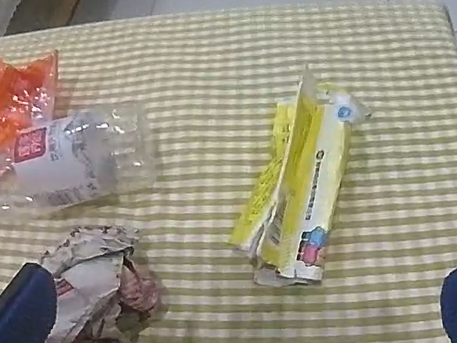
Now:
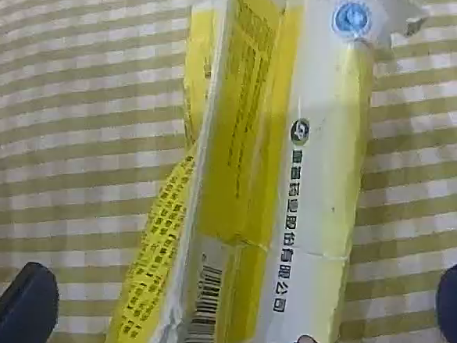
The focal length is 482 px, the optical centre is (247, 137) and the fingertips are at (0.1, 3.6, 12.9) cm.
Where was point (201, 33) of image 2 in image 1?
[280, 114]
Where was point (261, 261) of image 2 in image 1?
[301, 202]
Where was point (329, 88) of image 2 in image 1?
[332, 139]
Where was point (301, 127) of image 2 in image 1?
[321, 153]
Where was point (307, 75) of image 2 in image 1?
[324, 134]
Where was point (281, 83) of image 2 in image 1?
[313, 137]
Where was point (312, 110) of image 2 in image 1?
[325, 147]
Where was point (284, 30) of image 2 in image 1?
[316, 116]
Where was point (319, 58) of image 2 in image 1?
[329, 127]
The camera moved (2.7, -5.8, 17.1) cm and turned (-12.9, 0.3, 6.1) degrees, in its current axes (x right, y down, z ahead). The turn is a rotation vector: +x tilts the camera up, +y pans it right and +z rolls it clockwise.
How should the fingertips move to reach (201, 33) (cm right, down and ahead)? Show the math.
Match in image 1: (280, 114)
Lens distortion: small
With the camera's turn undone = (280, 114) rotated by (12.9, -0.3, -6.1) degrees = (270, -1)
Shift in x = 270 - 201 = 69 px
Pixels from centre = 270 - 247 = 23 px
Depth = (focal length * move right - pixels from centre * move ahead) / shift = (482 * 2.7 - 23 * 17.1) / 69 = (1301.4 - 393.3) / 69 = 908.1 / 69 = 13.2 cm
Right of the camera = (x - centre x) * depth / focal length = (201 - 247) * 13.2 / 482 = -1.3 cm
Down from the camera = (y - centre y) * depth / focal length = (33 - 137) * 13.2 / 482 = -2.8 cm
Offset = (right, down, depth) - fingertips = (-1.3, -2.8, 13.2) - (0.1, 3.6, 12.9) = (-1.4, -6.4, 0.3) cm
Between the fingers? no
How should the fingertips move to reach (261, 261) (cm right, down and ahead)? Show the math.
Match in image 1: (301, 202)
Lens distortion: small
With the camera's turn undone = (301, 202) rotated by (12.9, -0.3, -6.1) degrees = (299, 87)
Shift in y = 87 - 261 = -174 px
Pixels from centre = 87 - 137 = -50 px
Depth = (focal length * move down - pixels from centre * move ahead) / shift = (482 * (-5.8) - (-50) * 17.1) / (-174) = (-2795.6 - (-855)) / (-174) = -1940.6 / (-174) = 11.2 cm
Right of the camera = (x - centre x) * depth / focal length = (261 - 247) * 11.2 / 482 = 0.3 cm
Down from the camera = (y - centre y) * depth / focal length = (261 - 137) * 11.2 / 482 = 2.9 cm
Offset = (right, down, depth) - fingertips = (0.3, 2.9, 11.2) - (0.1, 3.6, 12.9) = (0.2, -0.7, -1.7) cm
Between the fingers? maybe
